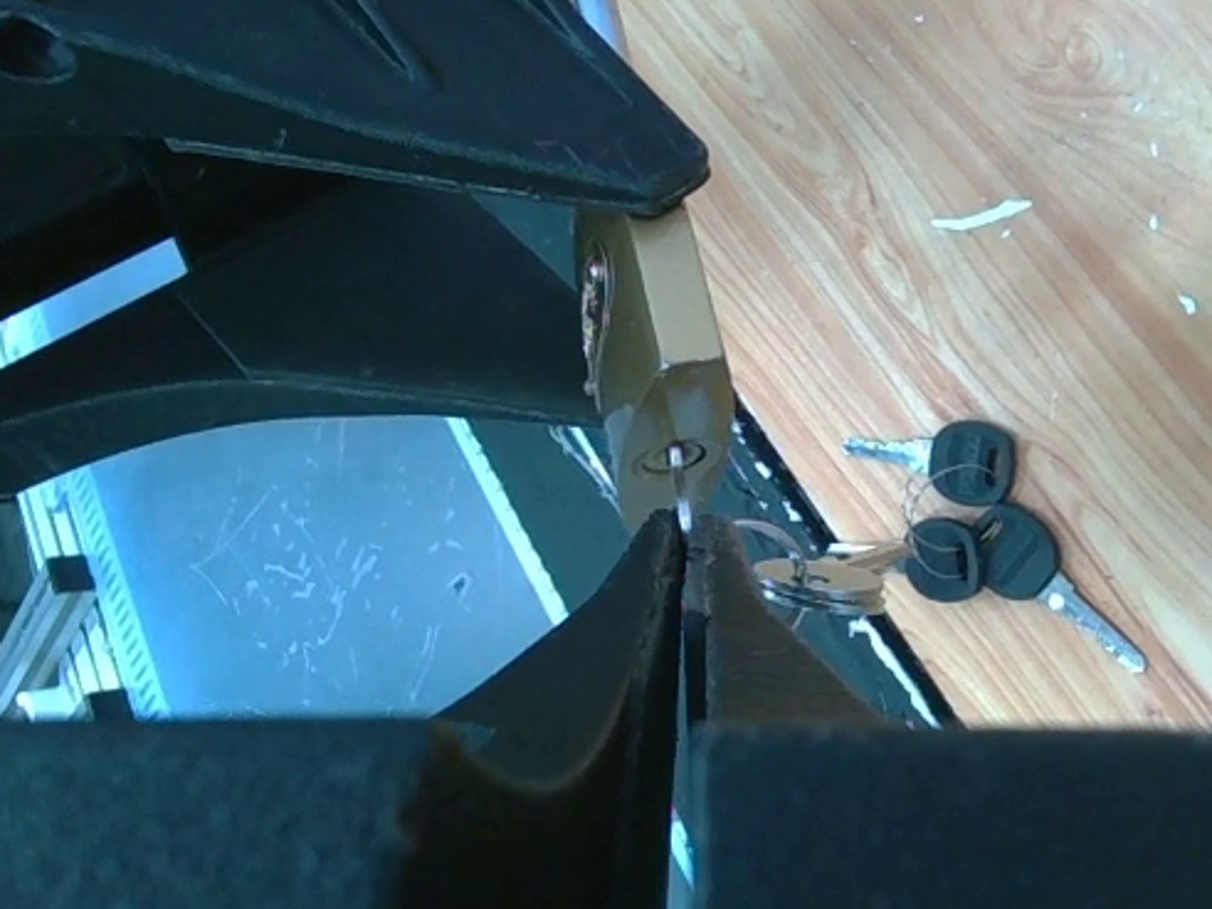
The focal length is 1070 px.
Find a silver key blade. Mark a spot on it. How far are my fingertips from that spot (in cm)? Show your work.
Where the fingertips would meet: at (695, 539), depth ≈ 14.9 cm
Silver key blade: at (1065, 601), depth ≈ 31.8 cm
Ahead = object depth - fingertip depth = 31.8 - 14.9 = 16.9 cm
Right of the fingertips ≈ 10.4 cm
Down from the fingertips ≈ 4.1 cm
Distance = √(ahead² + right² + down²) = √(16.9² + 10.4² + 4.1²) = 20.3 cm
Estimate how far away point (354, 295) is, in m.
0.20
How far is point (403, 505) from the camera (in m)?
0.52
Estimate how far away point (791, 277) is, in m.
0.39
